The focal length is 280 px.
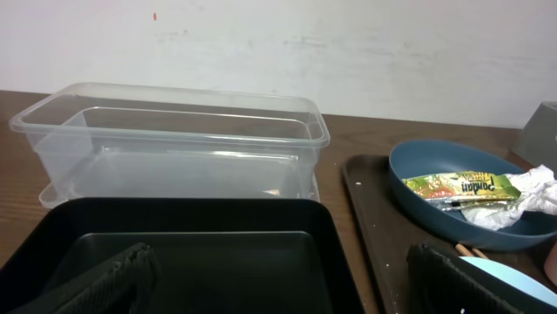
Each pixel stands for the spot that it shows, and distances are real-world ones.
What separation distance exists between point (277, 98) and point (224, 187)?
0.15 meters

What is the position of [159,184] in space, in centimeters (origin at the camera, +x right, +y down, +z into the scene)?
(-13.8, 3.1, 32.2)

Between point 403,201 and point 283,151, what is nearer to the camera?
point 283,151

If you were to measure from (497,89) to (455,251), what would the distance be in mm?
472

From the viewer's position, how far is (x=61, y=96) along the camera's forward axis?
33.9cm

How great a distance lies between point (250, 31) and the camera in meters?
0.54

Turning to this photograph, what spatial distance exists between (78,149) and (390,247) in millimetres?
348

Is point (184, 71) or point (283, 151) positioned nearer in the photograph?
point (283, 151)

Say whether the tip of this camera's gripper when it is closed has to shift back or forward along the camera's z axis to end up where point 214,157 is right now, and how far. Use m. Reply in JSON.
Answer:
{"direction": "forward", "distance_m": 0.205}

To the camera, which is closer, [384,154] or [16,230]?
[16,230]

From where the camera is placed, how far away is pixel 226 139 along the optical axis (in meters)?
0.28

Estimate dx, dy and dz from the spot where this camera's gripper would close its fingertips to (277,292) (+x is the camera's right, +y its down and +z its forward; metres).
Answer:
(-0.002, 0.089, 0.162)

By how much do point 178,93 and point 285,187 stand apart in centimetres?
20.3

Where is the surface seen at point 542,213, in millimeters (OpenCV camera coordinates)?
(312, 66, 333)

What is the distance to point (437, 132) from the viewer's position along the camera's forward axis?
60.3cm

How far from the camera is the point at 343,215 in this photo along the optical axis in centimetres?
35.7

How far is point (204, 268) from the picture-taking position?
0.27 meters

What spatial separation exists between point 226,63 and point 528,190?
52.3 centimetres

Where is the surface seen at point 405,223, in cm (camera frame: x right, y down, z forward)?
(15.5, 8.2, 35.1)

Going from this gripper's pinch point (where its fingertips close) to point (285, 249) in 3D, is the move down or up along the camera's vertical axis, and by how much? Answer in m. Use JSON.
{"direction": "down", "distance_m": 0.064}

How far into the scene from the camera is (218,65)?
1.871 ft

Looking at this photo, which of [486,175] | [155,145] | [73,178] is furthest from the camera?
[486,175]

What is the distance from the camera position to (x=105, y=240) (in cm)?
28.7

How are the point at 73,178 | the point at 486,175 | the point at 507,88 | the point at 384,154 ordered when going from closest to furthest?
the point at 73,178 → the point at 486,175 → the point at 384,154 → the point at 507,88

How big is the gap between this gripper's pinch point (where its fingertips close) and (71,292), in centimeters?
5.6

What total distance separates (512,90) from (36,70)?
99.7cm

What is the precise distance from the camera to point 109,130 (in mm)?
269
